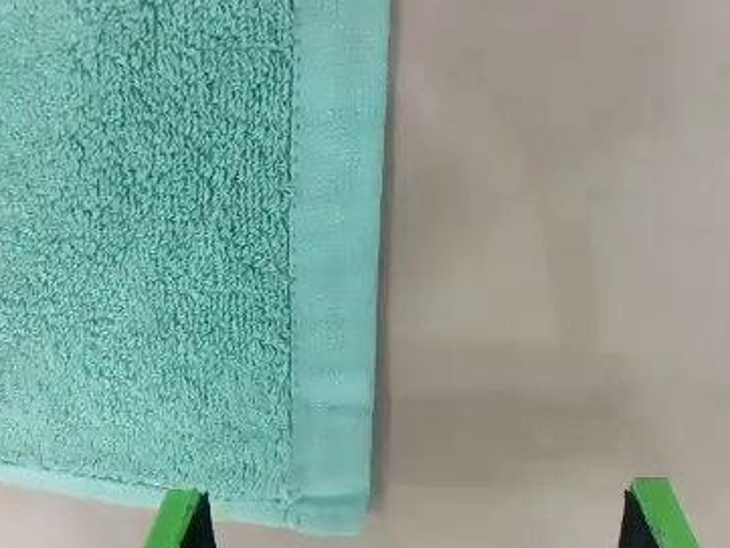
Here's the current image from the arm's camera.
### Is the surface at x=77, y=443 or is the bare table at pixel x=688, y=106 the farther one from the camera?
The surface at x=77, y=443

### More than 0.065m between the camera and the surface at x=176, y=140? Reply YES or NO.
YES

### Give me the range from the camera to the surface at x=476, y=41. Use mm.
144mm

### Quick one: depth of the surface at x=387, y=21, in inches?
5.7in

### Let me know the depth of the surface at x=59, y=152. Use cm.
16.3cm

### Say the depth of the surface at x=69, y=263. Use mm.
170mm

